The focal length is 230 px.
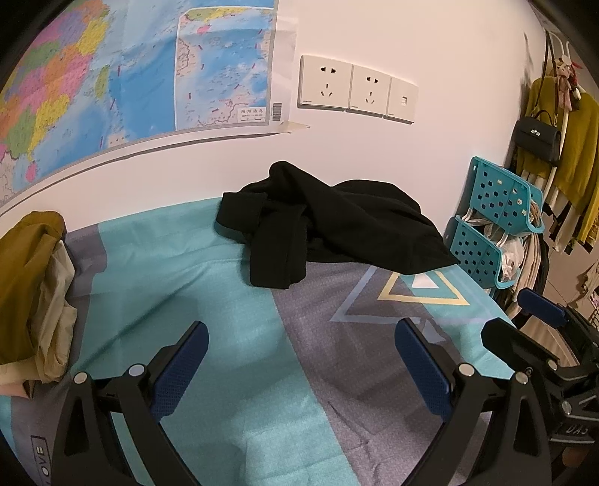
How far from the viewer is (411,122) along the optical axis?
37.4 cm

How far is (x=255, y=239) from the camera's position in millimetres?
287

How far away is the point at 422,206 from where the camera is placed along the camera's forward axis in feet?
1.790

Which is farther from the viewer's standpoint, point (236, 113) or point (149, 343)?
point (236, 113)

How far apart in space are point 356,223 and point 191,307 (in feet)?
0.757

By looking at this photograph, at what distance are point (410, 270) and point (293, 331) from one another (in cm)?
20.0

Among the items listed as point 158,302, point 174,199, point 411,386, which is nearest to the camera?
point 411,386

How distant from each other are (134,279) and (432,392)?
1.130ft

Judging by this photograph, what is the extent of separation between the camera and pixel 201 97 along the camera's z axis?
22.9 centimetres

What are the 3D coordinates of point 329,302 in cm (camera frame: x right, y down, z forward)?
(3.3, 5.9, 27.1)

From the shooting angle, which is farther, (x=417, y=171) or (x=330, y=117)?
(x=417, y=171)

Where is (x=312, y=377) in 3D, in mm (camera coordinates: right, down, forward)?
(9, 115, 192)

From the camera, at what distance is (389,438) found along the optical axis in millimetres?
147

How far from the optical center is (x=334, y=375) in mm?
197

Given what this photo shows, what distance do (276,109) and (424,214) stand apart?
486 mm

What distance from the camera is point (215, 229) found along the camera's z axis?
1.111ft

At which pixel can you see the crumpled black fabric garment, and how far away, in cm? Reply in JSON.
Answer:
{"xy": [329, 221], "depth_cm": 28.3}

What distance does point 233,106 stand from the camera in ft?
0.837
